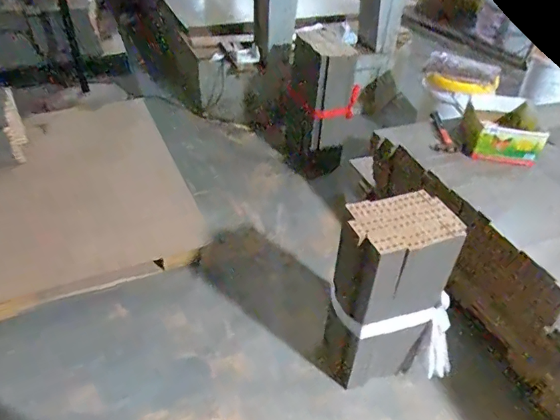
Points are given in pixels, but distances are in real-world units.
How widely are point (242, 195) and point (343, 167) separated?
1.384 ft

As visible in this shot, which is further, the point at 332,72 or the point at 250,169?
the point at 250,169

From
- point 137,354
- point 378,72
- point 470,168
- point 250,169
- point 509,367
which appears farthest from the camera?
point 378,72

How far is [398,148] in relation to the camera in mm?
1394

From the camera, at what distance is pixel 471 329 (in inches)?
42.27

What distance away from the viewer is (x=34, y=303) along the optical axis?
1253 mm

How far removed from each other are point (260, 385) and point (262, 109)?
1228 millimetres

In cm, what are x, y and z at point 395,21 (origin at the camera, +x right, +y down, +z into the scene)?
(53.2, -86.8, 196.6)

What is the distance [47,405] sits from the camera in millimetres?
1039

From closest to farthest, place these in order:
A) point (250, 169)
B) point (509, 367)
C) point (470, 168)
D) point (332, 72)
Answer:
point (509, 367) < point (470, 168) < point (332, 72) < point (250, 169)

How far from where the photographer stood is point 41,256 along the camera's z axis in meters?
1.200

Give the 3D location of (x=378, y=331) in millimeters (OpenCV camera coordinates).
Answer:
(234, 286, 1008)

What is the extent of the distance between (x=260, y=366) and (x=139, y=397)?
0.316 metres

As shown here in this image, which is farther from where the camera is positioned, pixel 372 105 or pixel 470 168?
pixel 372 105

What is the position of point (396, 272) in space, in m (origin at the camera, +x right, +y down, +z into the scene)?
(0.238, 0.128, 0.871)

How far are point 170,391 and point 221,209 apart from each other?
756mm

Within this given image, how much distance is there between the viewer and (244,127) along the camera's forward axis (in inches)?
74.88

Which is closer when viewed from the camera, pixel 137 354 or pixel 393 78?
pixel 137 354

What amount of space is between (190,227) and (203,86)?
748 mm

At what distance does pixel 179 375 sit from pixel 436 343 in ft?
2.190

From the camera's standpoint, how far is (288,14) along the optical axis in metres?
1.704

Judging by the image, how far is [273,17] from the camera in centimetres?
167.7

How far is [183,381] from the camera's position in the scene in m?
1.111
